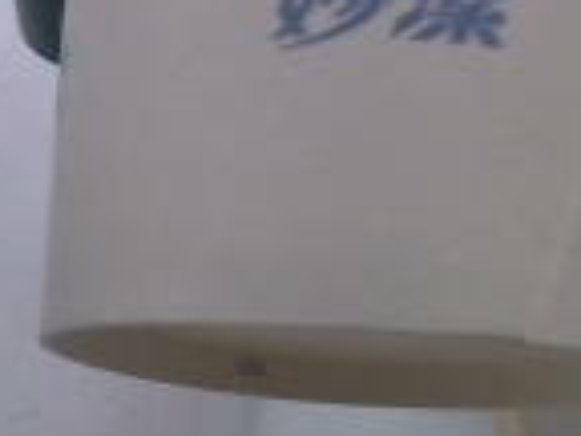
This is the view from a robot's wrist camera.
the held paper cup at x=381, y=54 or point x=2, y=167 nearer to camera the held paper cup at x=381, y=54
the depth at point x=219, y=433? 8.8 inches
How far does point x=236, y=304 sit from the held paper cup at x=381, y=54? 0.9 inches
Tell me if point x=236, y=304 is beyond 6.6 inches from the camera. (Y/N) N
